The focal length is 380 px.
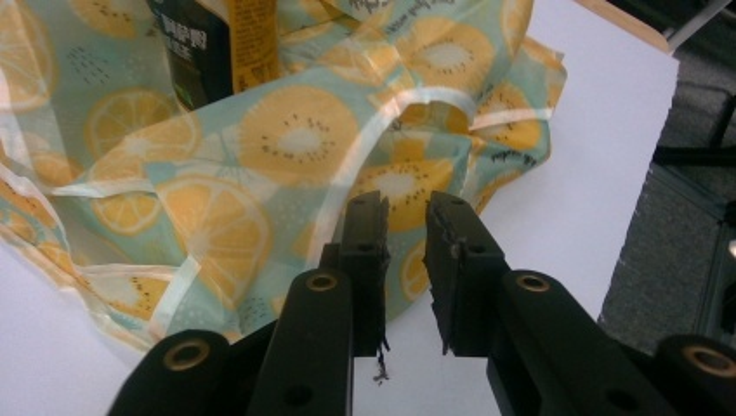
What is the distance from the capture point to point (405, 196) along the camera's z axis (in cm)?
15.0

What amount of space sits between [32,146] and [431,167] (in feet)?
0.559

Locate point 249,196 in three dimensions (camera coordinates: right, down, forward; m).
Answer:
(-0.041, -0.004, 0.132)

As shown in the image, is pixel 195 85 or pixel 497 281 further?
pixel 195 85

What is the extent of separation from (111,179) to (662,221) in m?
1.338

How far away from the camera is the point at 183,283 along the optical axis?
5.40 inches

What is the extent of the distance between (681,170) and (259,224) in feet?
4.823

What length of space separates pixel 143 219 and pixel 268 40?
0.091m

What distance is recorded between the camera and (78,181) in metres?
0.156

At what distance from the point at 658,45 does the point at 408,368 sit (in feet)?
1.352

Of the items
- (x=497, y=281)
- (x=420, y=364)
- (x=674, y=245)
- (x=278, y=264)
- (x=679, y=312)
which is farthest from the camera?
(x=674, y=245)

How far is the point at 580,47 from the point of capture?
0.316 meters

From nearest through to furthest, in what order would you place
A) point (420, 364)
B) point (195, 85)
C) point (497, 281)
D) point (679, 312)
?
point (497, 281)
point (195, 85)
point (420, 364)
point (679, 312)

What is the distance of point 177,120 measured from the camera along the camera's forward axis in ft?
0.503

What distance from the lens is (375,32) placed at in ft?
0.573

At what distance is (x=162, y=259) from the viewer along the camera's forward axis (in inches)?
5.91

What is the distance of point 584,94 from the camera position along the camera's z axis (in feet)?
0.961

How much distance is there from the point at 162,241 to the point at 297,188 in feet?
0.204

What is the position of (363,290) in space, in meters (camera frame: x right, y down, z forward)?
(-0.001, 0.017, 0.079)

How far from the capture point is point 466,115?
0.166 m

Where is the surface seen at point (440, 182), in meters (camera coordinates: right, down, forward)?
(0.030, -0.011, 0.153)

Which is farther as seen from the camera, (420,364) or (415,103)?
(420,364)

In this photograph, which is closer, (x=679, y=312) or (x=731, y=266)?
(x=679, y=312)
